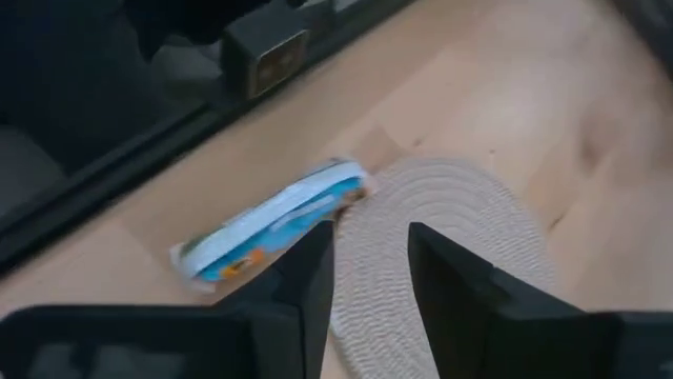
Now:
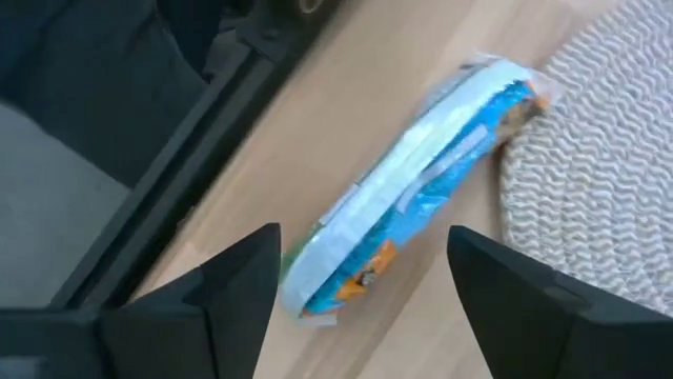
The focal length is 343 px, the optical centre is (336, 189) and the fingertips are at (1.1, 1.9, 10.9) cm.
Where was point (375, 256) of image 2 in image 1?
[249, 254]
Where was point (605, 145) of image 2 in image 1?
[393, 225]
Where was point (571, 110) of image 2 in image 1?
[380, 201]
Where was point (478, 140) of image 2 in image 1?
[328, 202]
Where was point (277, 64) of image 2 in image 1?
[221, 117]
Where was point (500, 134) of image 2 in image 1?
[340, 202]
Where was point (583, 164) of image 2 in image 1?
[379, 232]
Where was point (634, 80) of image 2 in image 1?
[417, 194]
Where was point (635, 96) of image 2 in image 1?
[415, 203]
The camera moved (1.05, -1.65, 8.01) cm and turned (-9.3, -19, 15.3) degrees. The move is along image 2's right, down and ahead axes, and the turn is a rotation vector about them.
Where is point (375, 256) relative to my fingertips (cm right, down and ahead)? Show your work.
Match in image 1: (249, 254)
Lens distortion: small
Corrected for the turn = (249, 254) rotated by (9.3, 19, -15.3) degrees = (376, 202)
Parallax in y = 202 - 256 = -54 px
Pixels from centre = 202 - 189 = 13 px
Depth = (focal length * move down - pixels from centre * move ahead) / parallax = (343 * (-1.65) - 13 * 8.01) / (-54) = (-565.95 - 104.13) / (-54) = -670.08 / (-54) = 12.4 cm
Right of the camera = (x - centre x) * depth / focal length = (375 - 336) * 12.4 / 343 = 1.4 cm
Down from the camera = (y - centre y) * depth / focal length = (256 - 189) * 12.4 / 343 = 2.4 cm
From the fingertips = (right, down, depth) - fingertips = (1.4, 2.4, 12.4) - (1.1, 1.9, 10.9) = (0.3, 0.5, 1.5) cm
If I closed now, would that point be between the fingertips? maybe
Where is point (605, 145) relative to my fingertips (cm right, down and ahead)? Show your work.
Match in image 1: (393, 225)
Lens distortion: small
Corrected for the turn = (393, 225) rotated by (9.3, 19, -15.3) degrees = (521, 135)
Parallax in x = 521 - 605 = -84 px
Pixels from centre = 521 - 336 = 185 px
Depth = (focal length * move right - pixels from centre * move ahead) / parallax = (343 * 1.05 - 185 * 8.01) / (-84) = (360.15 - 1481.85) / (-84) = -1121.7 / (-84) = 13.4 cm
Right of the camera ≈ 10.7 cm
Down from the camera ≈ -1.7 cm
From the fingertips = (right, down, depth) - fingertips = (10.7, -1.7, 13.4) - (1.1, 1.9, 10.9) = (9.6, -3.6, 2.5) cm
If I closed now, would that point be between the fingertips? no
